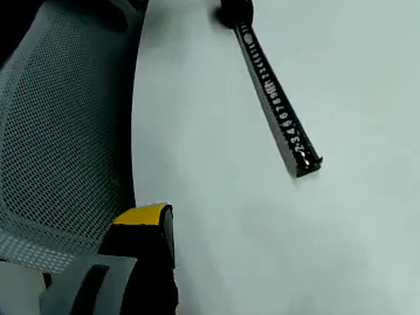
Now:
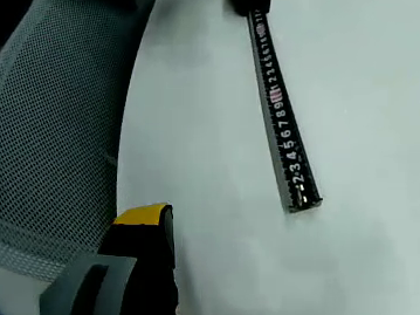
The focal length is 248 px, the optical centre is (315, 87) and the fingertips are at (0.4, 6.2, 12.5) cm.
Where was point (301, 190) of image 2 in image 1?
[303, 156]
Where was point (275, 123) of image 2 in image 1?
[274, 110]
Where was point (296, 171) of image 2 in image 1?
[297, 143]
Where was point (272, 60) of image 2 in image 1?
[262, 61]
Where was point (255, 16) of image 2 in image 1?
[241, 28]
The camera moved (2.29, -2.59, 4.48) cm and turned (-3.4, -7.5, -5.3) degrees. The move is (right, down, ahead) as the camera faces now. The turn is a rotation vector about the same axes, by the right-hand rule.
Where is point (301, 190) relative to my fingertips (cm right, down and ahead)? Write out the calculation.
Match in image 1: (303, 156)
Lens distortion: too large to triangulate
Depth ≈ 16.5 cm
Right of the camera ≈ -0.9 cm
Down from the camera ≈ 7.3 cm
Offset = (right, down, depth) - fingertips = (-0.9, 7.3, 16.5) - (0.4, 6.2, 12.5) = (-1.3, 1.1, 4.0) cm
Between the fingers? no
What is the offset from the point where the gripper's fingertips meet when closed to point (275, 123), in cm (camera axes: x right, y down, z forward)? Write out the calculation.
Match in image 1: (274, 110)
Lens distortion: small
Without the rotation = (274, 110) rotated by (3.4, 7.5, 5.3) degrees = (306, 93)
Disparity in x = 306 - 275 = 31 px
Pixels from centre = 306 - 315 = -9 px
Depth = (focal length * move right - pixels from centre * move ahead) / disparity = (248 * 2.29 - (-9) * 4.48) / 31 = (567.92 - (-40.32)) / 31 = 608.24 / 31 = 19.6 cm
Right of the camera = (x - centre x) * depth / focal length = (275 - 315) * 19.6 / 248 = -3.2 cm
Down from the camera = (y - centre y) * depth / focal length = (123 - 87) * 19.6 / 248 = 2.8 cm
Offset = (right, down, depth) - fingertips = (-3.2, 2.8, 19.6) - (0.4, 6.2, 12.5) = (-3.6, -3.4, 7.1) cm
Between the fingers? no
